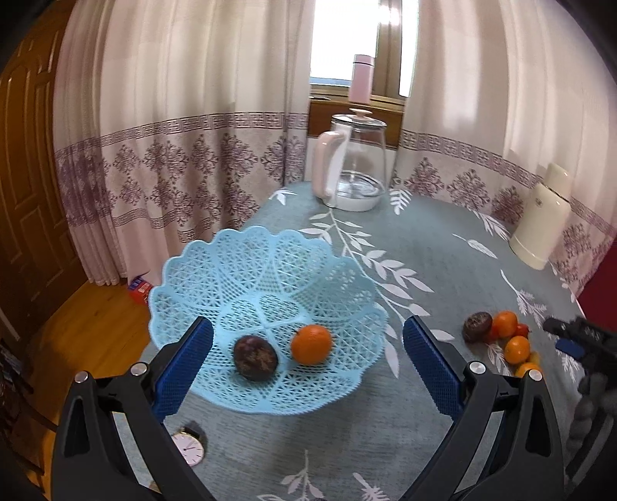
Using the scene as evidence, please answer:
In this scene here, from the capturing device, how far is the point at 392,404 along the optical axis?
0.17 m

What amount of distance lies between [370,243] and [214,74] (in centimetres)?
64.0

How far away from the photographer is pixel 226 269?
0.27 meters

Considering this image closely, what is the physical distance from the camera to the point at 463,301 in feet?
0.94

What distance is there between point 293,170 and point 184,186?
0.37 meters

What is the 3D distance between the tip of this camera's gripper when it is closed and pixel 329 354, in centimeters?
10.5

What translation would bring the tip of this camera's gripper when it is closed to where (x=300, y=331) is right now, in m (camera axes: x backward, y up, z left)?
(-0.076, -0.036, 0.005)

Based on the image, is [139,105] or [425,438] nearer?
[425,438]

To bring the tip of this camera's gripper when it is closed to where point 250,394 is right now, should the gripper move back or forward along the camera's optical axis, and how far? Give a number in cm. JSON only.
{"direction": "forward", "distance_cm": 3.0}

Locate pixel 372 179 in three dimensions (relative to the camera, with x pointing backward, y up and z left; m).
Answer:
(-0.509, 0.167, -0.151)

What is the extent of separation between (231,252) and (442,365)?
25.0 centimetres

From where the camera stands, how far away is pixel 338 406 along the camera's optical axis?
175 millimetres

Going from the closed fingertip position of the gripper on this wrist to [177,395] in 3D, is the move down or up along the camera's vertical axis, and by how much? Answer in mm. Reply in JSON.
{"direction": "down", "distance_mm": 19}

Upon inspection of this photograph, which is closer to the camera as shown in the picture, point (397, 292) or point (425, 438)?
point (425, 438)

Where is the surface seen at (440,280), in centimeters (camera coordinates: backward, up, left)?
(-32.0, -4.3, -20.5)

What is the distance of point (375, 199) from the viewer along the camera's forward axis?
18.93 inches

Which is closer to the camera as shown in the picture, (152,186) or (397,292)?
(397,292)

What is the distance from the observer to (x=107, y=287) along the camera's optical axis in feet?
3.67

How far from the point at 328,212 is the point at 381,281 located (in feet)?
0.66

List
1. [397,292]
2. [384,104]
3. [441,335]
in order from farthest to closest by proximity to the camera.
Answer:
[384,104], [397,292], [441,335]

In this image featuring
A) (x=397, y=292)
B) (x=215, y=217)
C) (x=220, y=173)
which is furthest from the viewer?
(x=215, y=217)

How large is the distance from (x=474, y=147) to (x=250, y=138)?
25.53 inches

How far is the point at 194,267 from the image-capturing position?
23.7cm

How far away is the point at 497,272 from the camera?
1.102ft

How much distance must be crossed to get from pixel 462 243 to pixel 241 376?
45.2 centimetres

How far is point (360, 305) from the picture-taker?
238mm

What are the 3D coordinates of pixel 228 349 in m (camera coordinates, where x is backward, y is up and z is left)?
(-0.207, -0.094, 0.075)
